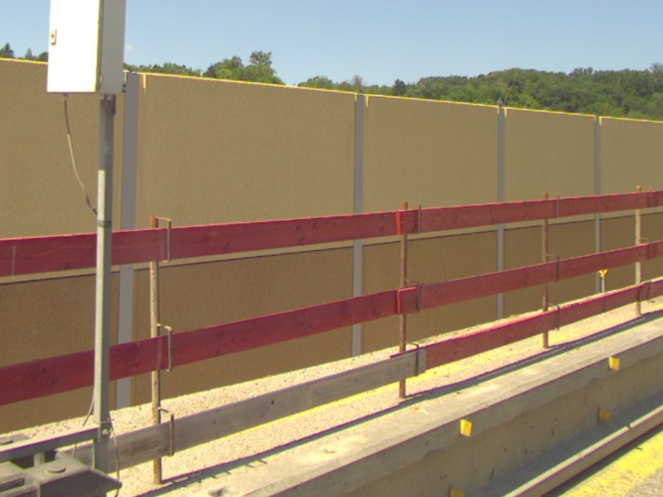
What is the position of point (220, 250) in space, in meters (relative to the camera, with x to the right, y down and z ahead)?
(-1.54, 0.05, 11.55)

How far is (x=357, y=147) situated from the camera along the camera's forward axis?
1411 centimetres

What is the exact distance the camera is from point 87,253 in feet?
31.8

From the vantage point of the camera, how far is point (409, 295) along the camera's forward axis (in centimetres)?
1546

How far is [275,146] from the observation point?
1237cm

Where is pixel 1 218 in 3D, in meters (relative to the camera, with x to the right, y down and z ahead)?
(-3.66, -0.28, 8.74)

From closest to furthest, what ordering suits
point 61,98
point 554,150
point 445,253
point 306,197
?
1. point 61,98
2. point 306,197
3. point 445,253
4. point 554,150

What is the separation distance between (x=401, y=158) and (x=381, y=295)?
2.34m

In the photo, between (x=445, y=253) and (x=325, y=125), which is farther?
(x=445, y=253)

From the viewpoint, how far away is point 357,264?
1419 cm

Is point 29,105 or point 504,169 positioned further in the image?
point 504,169

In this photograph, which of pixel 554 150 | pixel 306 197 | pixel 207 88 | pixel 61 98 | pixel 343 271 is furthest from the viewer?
pixel 554 150

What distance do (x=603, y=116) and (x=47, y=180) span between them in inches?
644

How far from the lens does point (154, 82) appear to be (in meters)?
10.4

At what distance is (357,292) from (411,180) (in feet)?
7.83

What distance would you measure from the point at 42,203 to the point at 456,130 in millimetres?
9511

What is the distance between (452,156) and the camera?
16418 mm

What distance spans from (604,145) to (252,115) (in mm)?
12812

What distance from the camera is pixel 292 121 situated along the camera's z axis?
1267 centimetres

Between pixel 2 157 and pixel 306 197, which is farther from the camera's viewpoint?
pixel 306 197

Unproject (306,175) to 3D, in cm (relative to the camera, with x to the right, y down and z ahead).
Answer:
(-38, -109, 1300)

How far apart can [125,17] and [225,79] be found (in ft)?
29.2

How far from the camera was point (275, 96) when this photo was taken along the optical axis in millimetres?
12336
